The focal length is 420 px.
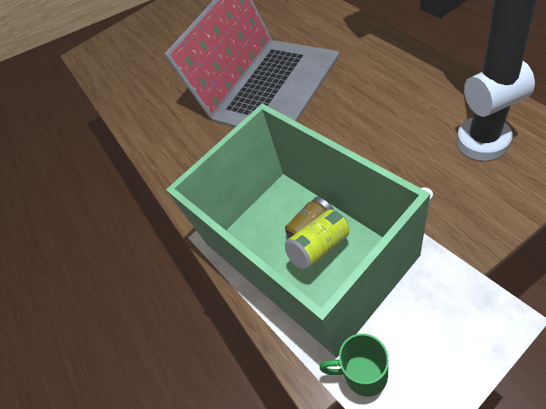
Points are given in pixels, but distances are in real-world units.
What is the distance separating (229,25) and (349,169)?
647 mm

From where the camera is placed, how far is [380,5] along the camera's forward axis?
2.335 m

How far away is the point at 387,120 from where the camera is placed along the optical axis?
1.035 meters

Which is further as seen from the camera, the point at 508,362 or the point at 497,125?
the point at 497,125

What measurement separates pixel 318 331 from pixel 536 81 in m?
1.719

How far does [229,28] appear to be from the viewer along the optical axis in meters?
1.158

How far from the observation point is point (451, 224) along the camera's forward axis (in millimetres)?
850

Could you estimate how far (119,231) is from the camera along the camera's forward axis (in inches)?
73.21

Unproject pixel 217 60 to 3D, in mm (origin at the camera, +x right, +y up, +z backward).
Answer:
(-153, 396, -1143)

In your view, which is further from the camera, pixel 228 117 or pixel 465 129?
pixel 228 117

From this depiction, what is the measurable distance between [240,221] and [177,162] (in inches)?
11.04

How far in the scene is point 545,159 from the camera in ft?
2.896

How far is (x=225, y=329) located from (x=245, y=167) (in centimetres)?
82.0

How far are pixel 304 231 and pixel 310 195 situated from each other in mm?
194

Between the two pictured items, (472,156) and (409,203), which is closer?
(409,203)

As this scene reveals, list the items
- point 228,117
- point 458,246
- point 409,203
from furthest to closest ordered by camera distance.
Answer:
point 228,117 → point 458,246 → point 409,203

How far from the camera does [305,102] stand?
1116 mm

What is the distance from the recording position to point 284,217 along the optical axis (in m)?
0.942

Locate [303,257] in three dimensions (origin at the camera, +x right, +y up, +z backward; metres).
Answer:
(0.055, -0.097, -0.762)

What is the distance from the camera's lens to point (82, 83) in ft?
4.650

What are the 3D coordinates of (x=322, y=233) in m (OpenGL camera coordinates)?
(0.091, -0.055, -0.777)

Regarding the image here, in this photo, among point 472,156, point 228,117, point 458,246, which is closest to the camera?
point 458,246

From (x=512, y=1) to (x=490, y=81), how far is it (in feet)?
0.494
